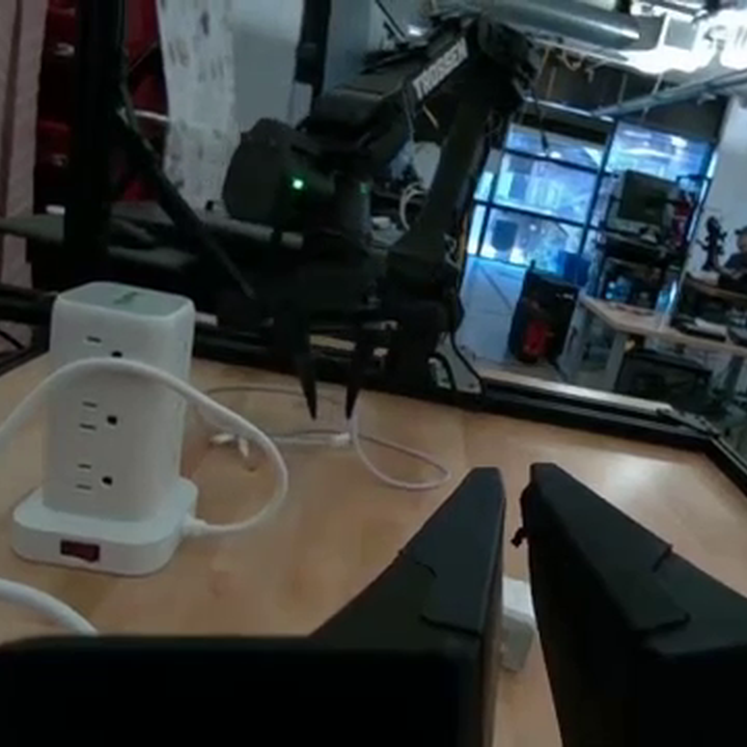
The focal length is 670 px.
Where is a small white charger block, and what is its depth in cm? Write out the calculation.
Position in the image: (519, 652)
Edges: (518, 579), (518, 669)
Apparent span = 669 - 579 = 90 px
Real span ≈ 4.9 cm
Distance = focal length · real span / apparent span = 670 · 4.9 / 90 = 36.5 cm
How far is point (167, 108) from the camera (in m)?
2.21
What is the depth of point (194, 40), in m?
2.34
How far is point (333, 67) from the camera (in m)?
1.06
